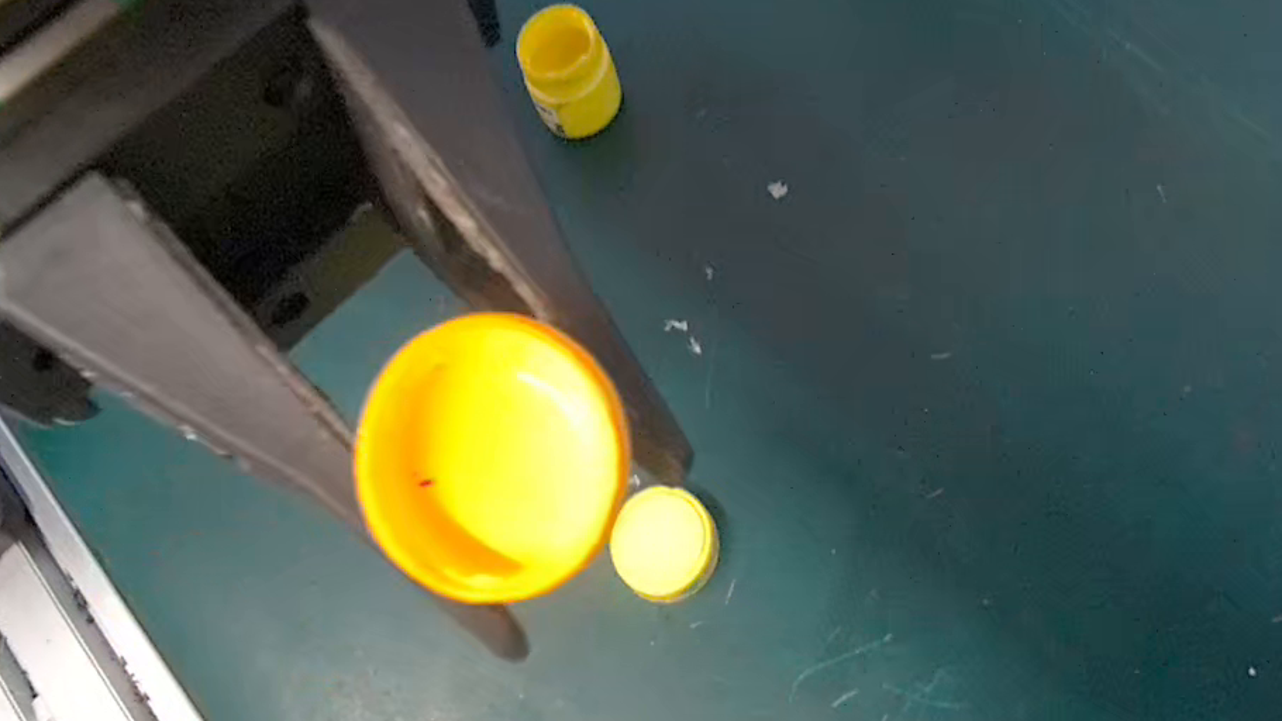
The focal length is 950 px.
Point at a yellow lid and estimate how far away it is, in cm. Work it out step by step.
Location: (660, 541)
Edges: (625, 581), (702, 504)
Apparent span = √((702 − 625)² + (581 − 504)²) = 109 px
Physical span ≈ 3.3 cm
Depth = focal length × physical span / apparent span = 950 × 3.3 / 109 = 28.8 cm
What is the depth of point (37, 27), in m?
0.127
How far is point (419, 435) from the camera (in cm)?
11.2
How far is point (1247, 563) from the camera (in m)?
0.277
